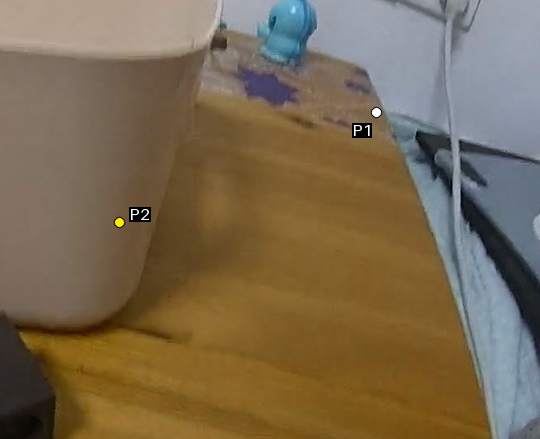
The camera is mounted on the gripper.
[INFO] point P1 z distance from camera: 55.3 cm
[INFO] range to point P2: 19.9 cm
